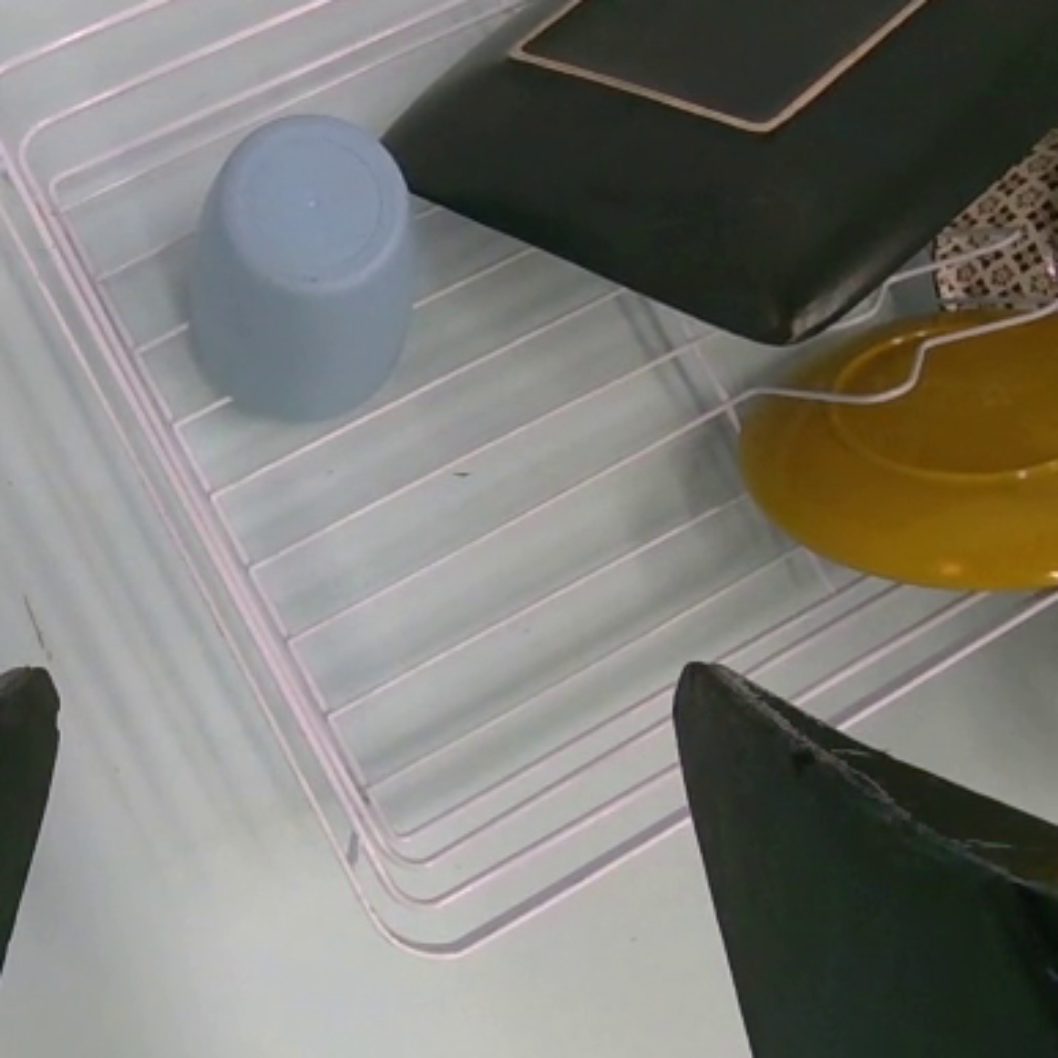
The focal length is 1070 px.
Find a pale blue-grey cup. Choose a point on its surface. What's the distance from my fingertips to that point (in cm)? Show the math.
Where the fingertips would meet: pixel (362, 690), depth ≈ 14.9 cm
Pale blue-grey cup: pixel (302, 274), depth ≈ 29.6 cm
Ahead = object depth - fingertip depth = 29.6 - 14.9 = 14.7 cm
Right of the fingertips ≈ -1.9 cm
Down from the fingertips ≈ -9.8 cm
Total distance = √(ahead² + right² + down²) = √(14.7² + (-1.9)² + (-9.8)²) = 17.8 cm
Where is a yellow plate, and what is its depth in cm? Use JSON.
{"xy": [1056, 452], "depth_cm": 33.5}
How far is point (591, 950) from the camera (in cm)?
40.2
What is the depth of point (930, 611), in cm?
43.3
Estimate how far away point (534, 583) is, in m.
0.414
